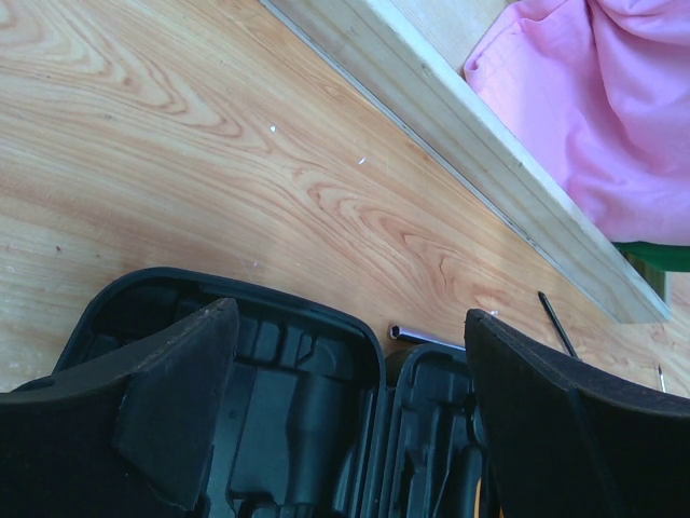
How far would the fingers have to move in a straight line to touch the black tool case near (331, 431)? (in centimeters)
That's about 9.3 centimeters.
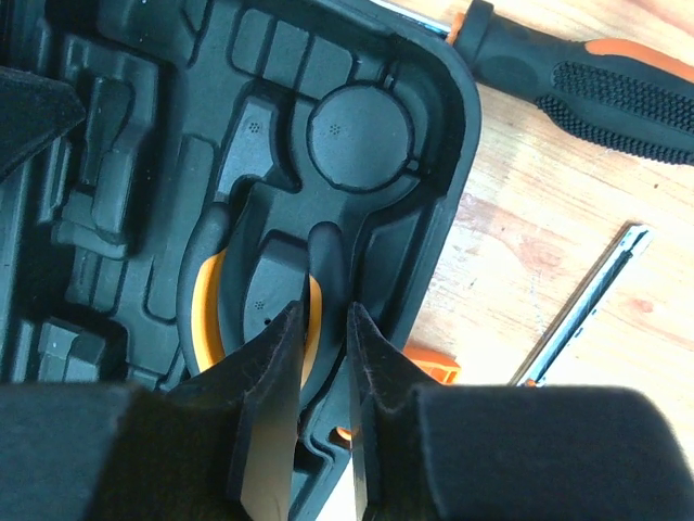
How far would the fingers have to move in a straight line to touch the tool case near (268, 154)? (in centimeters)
That's about 5.8 centimeters.
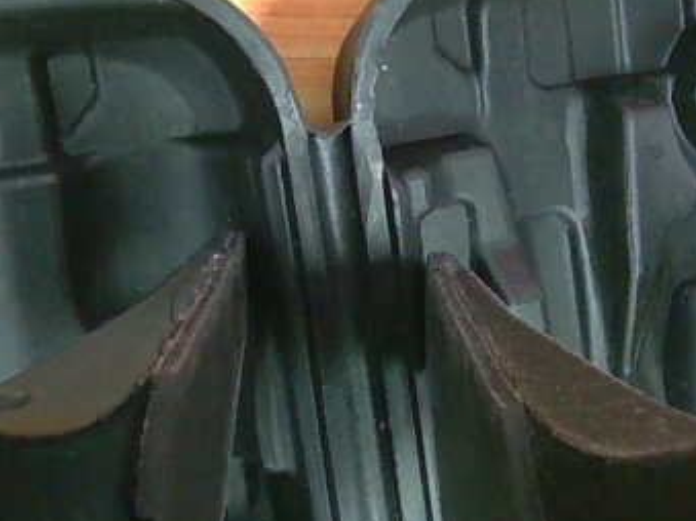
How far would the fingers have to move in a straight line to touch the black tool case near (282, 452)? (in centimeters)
That's about 3.6 centimeters.
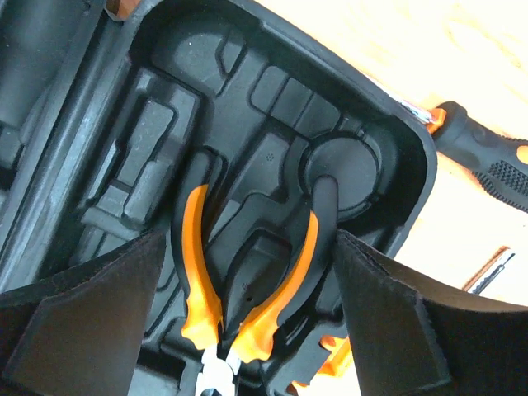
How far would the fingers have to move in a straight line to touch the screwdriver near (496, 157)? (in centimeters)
That's about 12.4 centimeters.
